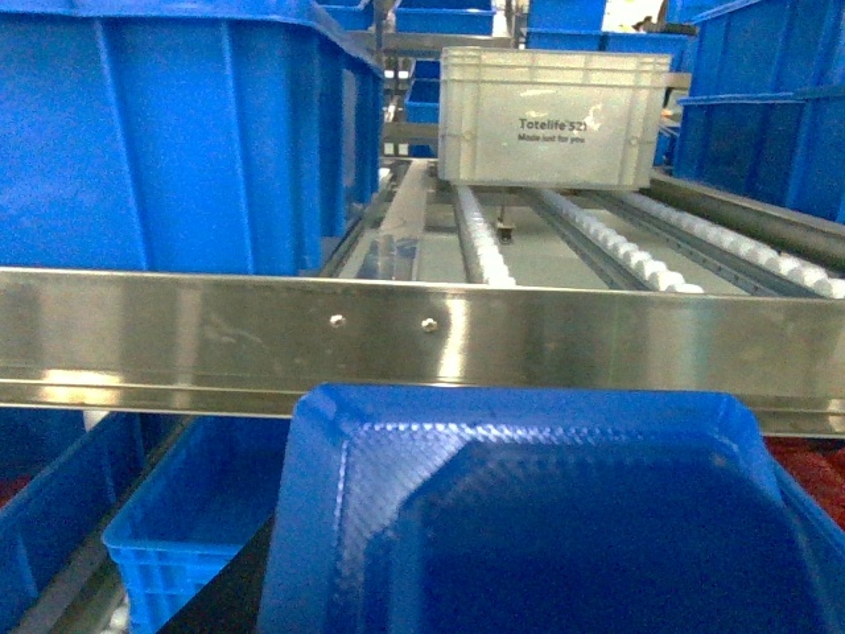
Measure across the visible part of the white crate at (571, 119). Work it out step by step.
True size ≈ 37.4 cm
Endpoints: (440, 115), (657, 123)
Size in pixels = √((657 - 440)² + (123 - 115)²) = 217 px
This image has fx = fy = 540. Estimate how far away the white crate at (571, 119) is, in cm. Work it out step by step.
Distance = focal length · true size / size in pixels = 540 · 37.4 / 217 = 93.1 cm
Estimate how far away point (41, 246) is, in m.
0.329
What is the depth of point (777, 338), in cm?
33.9
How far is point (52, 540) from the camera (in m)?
0.751
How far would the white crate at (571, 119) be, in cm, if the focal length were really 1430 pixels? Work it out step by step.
Distance = focal length · true size / size in pixels = 1430 · 37.4 / 217 = 246.5 cm
